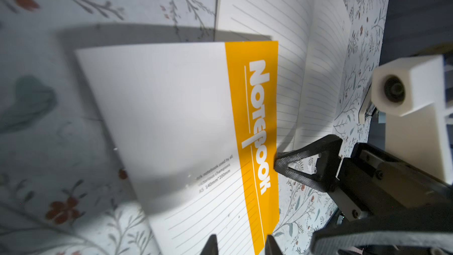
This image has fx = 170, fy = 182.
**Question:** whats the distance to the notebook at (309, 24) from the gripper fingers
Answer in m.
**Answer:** 0.221

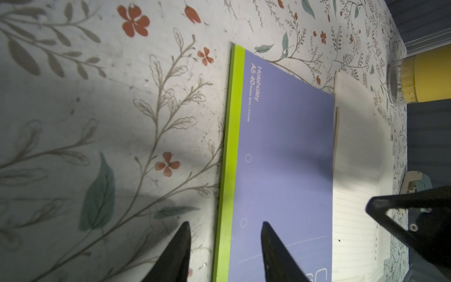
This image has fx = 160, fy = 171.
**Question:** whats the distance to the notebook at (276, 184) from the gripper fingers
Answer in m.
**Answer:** 0.072

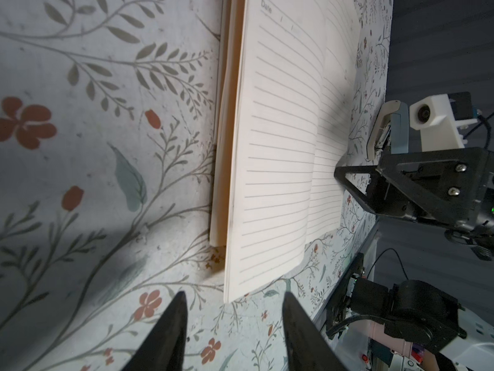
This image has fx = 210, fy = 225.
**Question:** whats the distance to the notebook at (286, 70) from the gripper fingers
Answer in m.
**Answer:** 0.139

